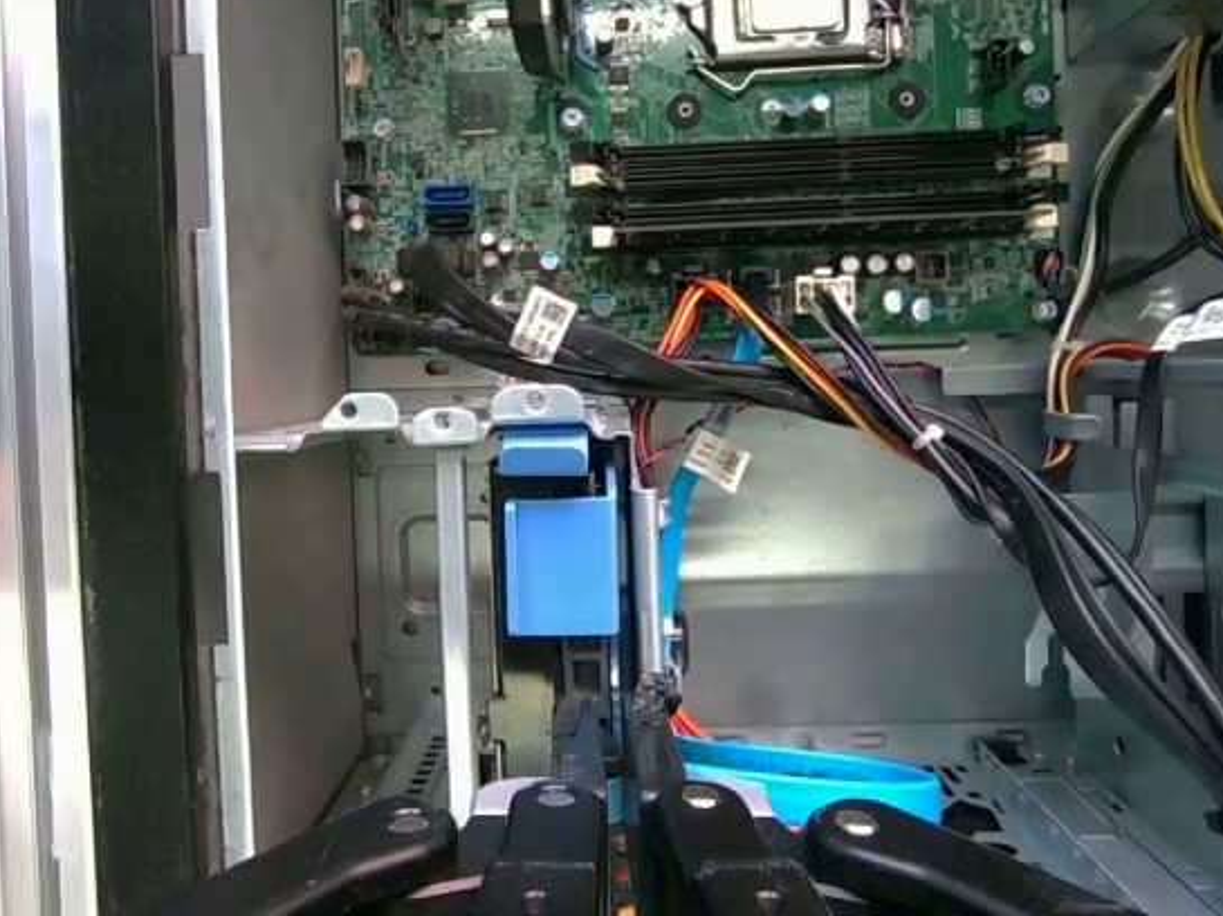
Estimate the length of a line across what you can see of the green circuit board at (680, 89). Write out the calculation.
Actual size ≈ 24.2 cm
Opposite edges: (344, 89), (1053, 89)
Size in the image = 1053 - 344 = 709 px
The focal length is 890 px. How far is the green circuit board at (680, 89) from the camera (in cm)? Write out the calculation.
Depth = focal length * actual size / size in the image = 890 * 24.2 / 709 = 30.4 cm
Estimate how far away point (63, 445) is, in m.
0.342
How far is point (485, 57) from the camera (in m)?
0.309
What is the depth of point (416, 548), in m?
0.327
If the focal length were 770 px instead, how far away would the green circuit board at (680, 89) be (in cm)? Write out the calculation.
Depth = focal length * actual size / size in the image = 770 * 24.2 / 709 = 26.3 cm
